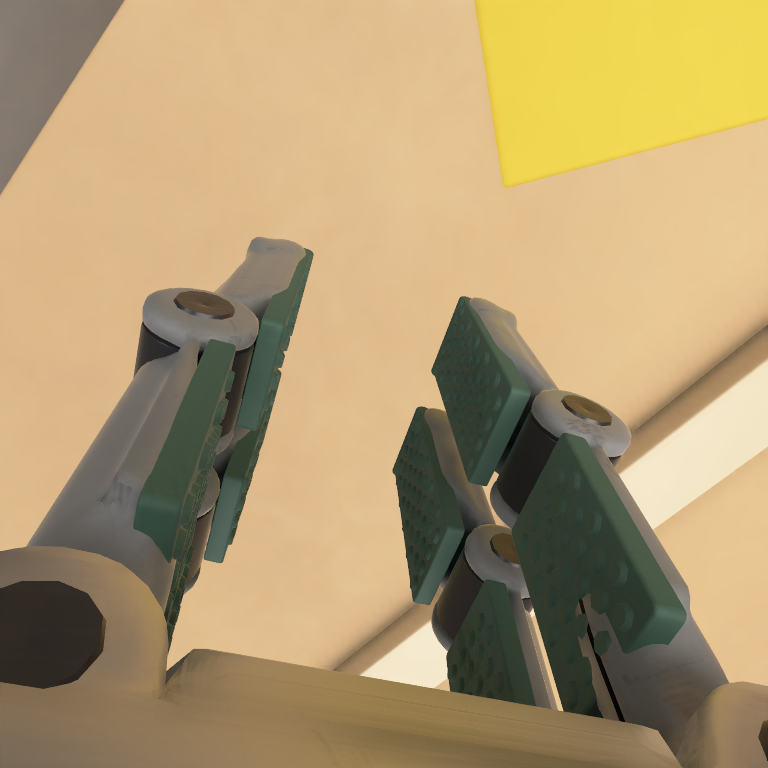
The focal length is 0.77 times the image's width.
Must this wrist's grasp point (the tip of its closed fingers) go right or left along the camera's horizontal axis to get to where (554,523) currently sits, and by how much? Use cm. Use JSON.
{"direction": "right", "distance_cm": 2.9}

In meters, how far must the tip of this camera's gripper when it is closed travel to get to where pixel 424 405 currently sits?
0.22

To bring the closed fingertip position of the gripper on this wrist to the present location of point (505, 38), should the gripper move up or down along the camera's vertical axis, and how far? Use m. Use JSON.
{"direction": "up", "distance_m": 0.154}

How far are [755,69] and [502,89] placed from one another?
4.51 inches

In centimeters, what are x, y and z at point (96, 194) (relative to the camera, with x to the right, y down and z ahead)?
(-13.5, -8.9, 28.3)

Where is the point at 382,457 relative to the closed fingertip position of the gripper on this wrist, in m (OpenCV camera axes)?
(0.005, 0.039, 0.229)

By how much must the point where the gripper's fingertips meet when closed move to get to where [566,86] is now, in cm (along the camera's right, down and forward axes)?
(8.8, -13.8, 14.1)

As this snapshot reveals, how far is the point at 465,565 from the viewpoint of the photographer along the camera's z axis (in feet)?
0.35

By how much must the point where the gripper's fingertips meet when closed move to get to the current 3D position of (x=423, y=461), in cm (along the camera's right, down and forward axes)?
(1.4, 1.2, 0.3)

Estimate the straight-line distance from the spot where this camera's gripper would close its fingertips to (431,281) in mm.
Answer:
192

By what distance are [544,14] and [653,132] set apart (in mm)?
74

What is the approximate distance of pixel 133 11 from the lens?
0.823 ft

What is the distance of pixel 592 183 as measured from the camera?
0.29 m

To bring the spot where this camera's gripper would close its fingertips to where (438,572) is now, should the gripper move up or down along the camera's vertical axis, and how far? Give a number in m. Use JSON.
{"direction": "down", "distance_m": 0.031}

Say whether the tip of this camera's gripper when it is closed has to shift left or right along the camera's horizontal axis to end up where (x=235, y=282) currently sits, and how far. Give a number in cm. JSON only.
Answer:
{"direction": "left", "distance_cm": 1.9}

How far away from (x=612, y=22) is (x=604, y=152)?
0.05 meters

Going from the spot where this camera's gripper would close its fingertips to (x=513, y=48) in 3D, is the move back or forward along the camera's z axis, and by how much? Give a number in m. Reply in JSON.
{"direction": "forward", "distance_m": 0.133}

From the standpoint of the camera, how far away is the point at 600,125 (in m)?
0.28

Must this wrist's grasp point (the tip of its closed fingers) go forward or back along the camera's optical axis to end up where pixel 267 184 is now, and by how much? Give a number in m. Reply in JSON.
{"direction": "forward", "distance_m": 0.156}

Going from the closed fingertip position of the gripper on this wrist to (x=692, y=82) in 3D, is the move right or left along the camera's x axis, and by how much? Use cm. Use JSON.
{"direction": "right", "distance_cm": 14.5}
